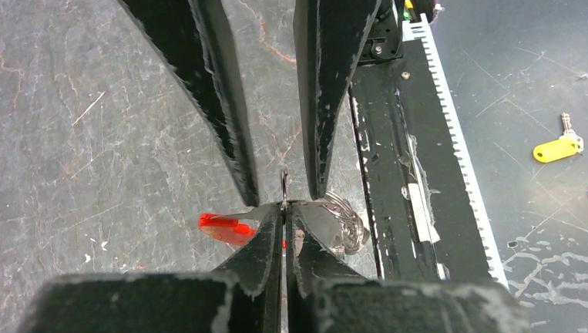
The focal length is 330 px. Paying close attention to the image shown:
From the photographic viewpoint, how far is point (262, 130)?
1.485ft

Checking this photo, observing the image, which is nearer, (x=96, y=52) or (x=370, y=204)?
(x=370, y=204)

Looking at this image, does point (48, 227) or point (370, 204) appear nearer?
point (370, 204)

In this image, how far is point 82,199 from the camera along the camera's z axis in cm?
44.0

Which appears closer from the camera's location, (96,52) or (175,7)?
(175,7)

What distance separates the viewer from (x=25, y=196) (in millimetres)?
451

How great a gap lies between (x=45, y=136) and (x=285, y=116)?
0.361 m

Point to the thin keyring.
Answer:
[284, 187]

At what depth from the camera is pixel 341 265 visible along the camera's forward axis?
0.278ft

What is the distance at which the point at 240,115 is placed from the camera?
101 mm

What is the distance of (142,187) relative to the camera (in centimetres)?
43.8

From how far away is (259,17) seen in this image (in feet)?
1.762

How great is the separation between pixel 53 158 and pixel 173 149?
0.181m

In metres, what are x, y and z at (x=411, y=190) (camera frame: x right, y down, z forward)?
(0.139, 0.029, 0.398)

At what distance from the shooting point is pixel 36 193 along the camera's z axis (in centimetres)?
45.0

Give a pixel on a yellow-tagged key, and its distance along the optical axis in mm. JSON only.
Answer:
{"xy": [558, 149], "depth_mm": 393}

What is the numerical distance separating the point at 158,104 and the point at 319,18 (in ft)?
1.516

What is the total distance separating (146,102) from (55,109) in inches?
5.84

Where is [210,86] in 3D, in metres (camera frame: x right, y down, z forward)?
(-0.022, -0.021, 0.087)
